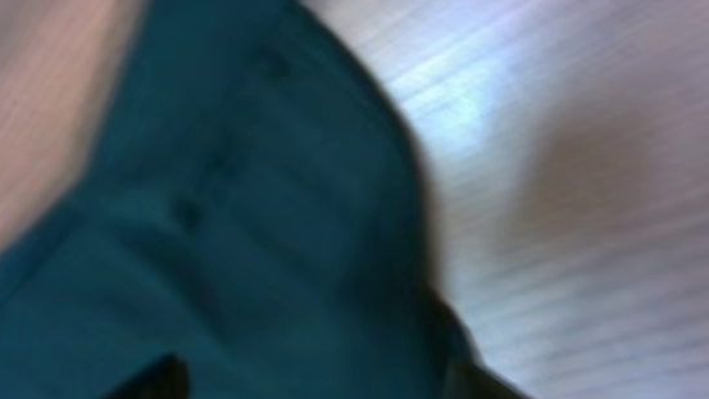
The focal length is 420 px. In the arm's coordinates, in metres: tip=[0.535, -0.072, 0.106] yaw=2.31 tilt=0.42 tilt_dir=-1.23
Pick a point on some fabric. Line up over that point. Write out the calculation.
Fabric: at (223, 255)
Where the gripper would land: (407, 241)
Gap right in the image ≈ -0.106 m
Gap up in the image ≈ -0.024 m
Image right, in the arm's axes = (cos(yaw), sin(yaw)) = (cos(2.31), sin(2.31)) = (-0.674, 0.739)
Image up, in the arm's axes = (-sin(yaw), cos(yaw)) = (-0.739, -0.674)
Move = gap right * image right + gap up * image up = -0.106 * (-0.674, 0.739) + (-0.024) * (-0.739, -0.674) = (0.089, -0.062) m
Target = tip + move = (0.535, -0.072) + (0.089, -0.062) = (0.624, -0.134) m
Distance to move = sqrt(0.089^2 + (-0.062)^2) = 0.108 m
Lined up to begin with (within 0.02 m)? 0.108 >= 0.02, so no
